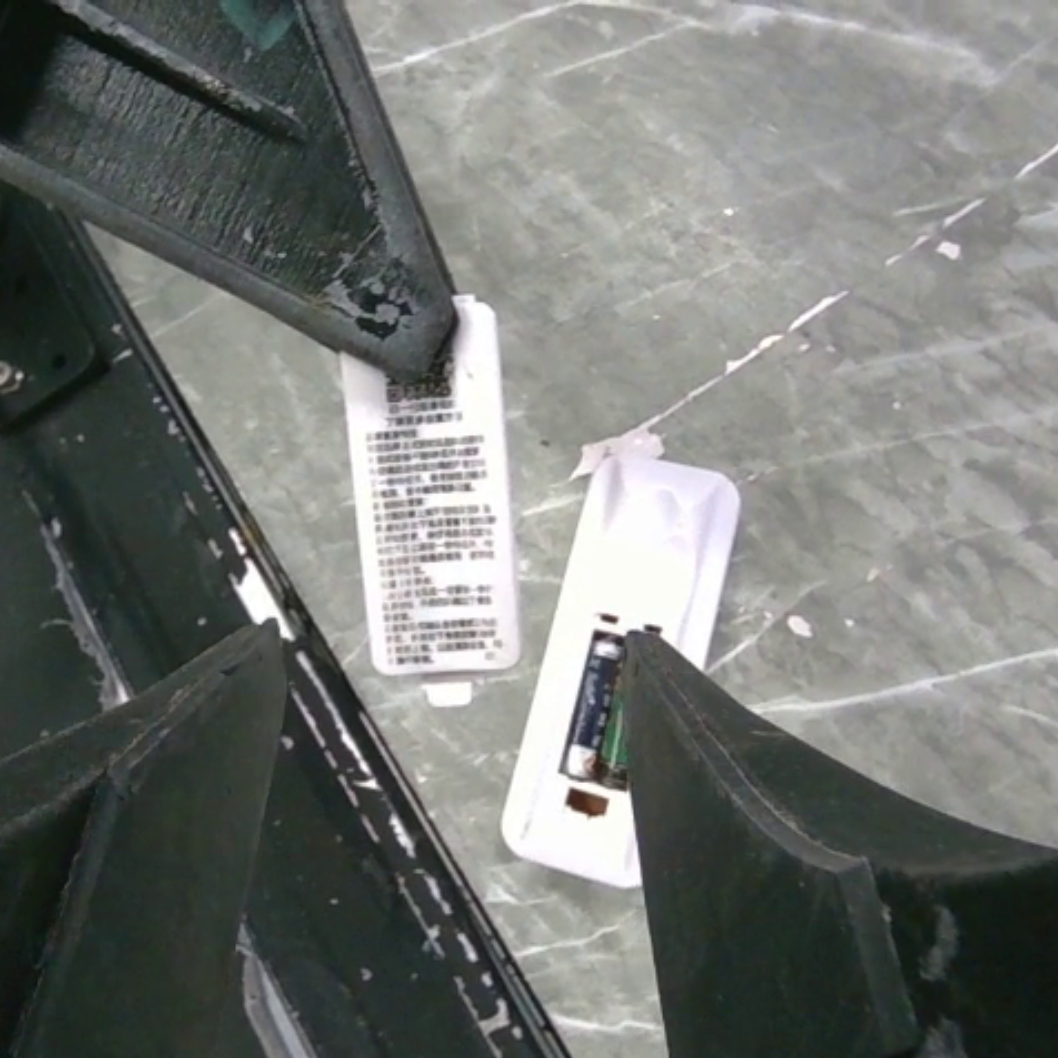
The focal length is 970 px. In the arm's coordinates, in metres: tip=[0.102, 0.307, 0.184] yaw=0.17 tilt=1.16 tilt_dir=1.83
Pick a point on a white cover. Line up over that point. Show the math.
White cover: pixel (441, 534)
Spot straight below the gripper: (447, 650)
Offset right in the image ≈ 0.001 m
Offset up in the image ≈ 0.016 m
Image right, in the arm's axes = (cos(yaw), sin(yaw)) = (cos(0.17), sin(0.17)) = (0.986, 0.169)
Image up, in the arm's axes = (-sin(yaw), cos(yaw)) = (-0.169, 0.986)
Move = offset right × image right + offset up × image up = 0.001 × (0.986, 0.169) + 0.016 × (-0.169, 0.986) = (-0.002, 0.016) m
Target = tip + move = (0.102, 0.307) + (-0.002, 0.016) = (0.100, 0.323) m
Length of the move = √((-0.002)² + 0.016²) = 0.016 m
Already lined up (within 0.02 m)? 0.016 < 0.02, so yes
